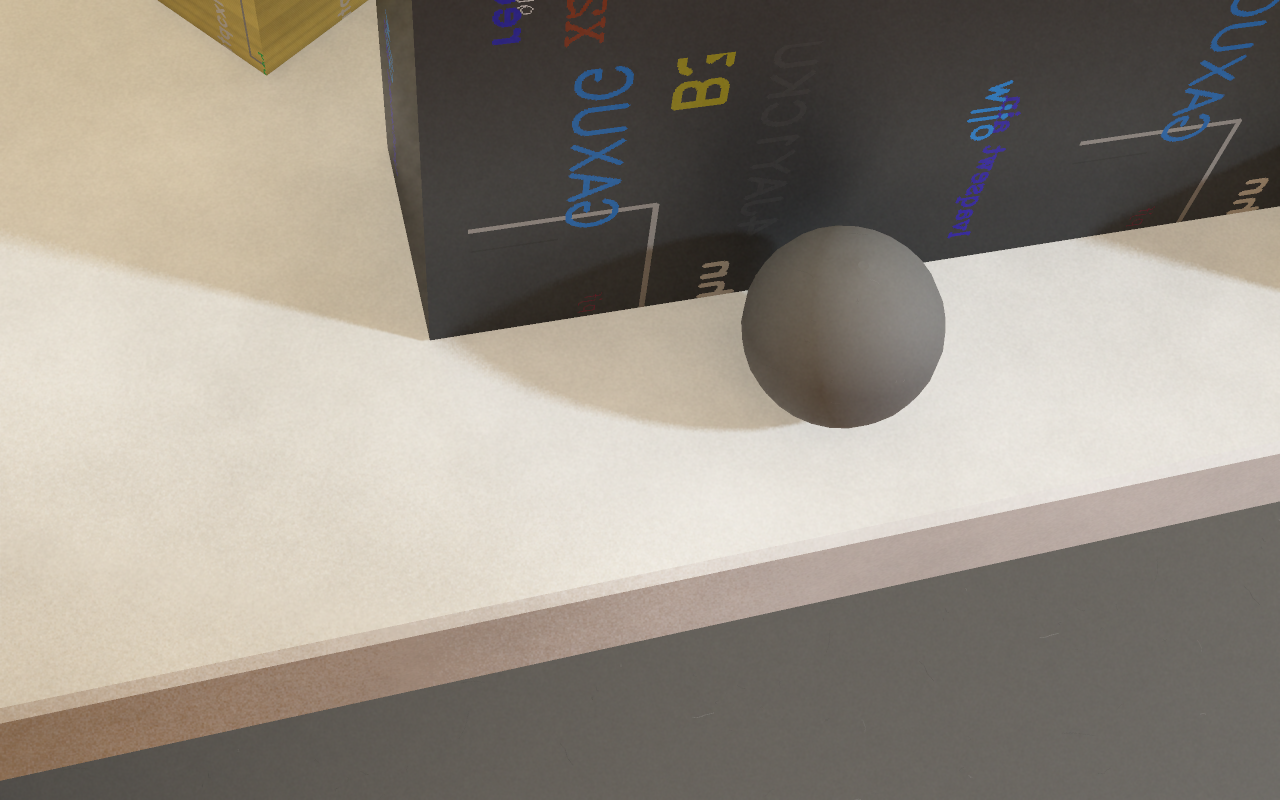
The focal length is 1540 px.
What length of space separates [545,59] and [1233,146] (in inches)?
6.34

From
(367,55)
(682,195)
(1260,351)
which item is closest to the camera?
(682,195)

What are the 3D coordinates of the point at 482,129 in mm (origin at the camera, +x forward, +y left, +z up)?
(267, 27, 47)

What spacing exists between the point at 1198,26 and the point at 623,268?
0.393 ft

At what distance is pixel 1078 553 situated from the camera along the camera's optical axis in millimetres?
1258

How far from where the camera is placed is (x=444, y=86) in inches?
10.06

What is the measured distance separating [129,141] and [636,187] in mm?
123

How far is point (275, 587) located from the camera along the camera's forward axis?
0.28m

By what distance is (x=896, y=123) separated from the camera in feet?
0.96

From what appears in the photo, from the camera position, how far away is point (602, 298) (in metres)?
0.32

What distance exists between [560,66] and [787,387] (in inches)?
2.99

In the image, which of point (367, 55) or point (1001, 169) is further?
point (367, 55)

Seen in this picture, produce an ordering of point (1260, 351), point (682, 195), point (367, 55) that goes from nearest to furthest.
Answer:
point (682, 195) < point (1260, 351) < point (367, 55)

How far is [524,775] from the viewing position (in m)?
1.12

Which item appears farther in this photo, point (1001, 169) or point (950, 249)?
point (950, 249)

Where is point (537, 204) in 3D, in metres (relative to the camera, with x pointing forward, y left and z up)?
(0.288, 0.019, 0.037)

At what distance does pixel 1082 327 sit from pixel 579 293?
110mm

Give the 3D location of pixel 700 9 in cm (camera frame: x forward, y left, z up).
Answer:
(25.5, -1.0, 6.5)

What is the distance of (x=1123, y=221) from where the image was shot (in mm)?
345

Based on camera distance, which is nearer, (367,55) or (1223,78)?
(1223,78)

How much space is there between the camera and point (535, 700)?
1151 mm

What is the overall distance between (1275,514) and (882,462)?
1100 mm

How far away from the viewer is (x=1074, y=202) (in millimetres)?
333
